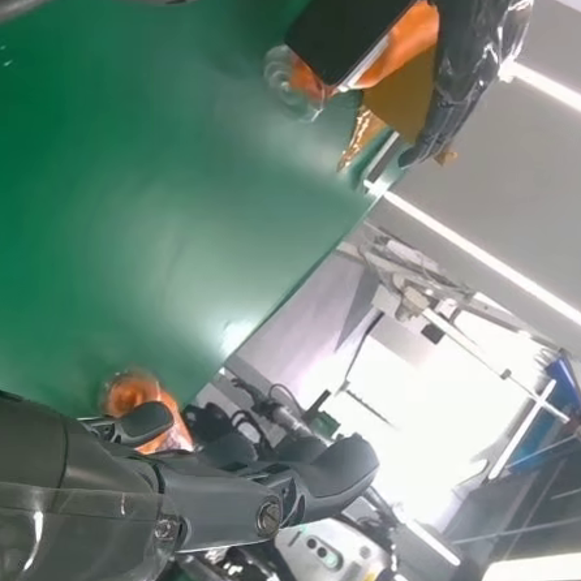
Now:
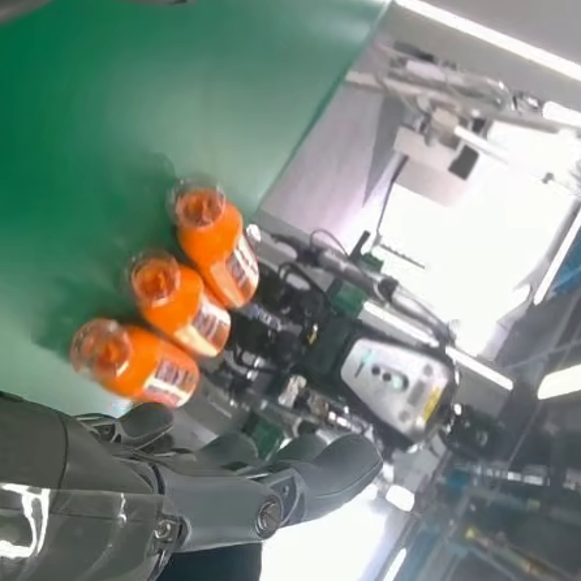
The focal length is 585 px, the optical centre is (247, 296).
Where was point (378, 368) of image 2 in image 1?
[314, 541]
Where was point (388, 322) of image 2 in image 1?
hidden
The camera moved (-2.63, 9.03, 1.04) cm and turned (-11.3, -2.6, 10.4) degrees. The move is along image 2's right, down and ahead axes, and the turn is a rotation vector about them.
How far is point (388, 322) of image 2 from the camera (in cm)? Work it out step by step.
Match in image 1: hidden, so can't triangulate
Estimated depth ≈ 171.9 cm
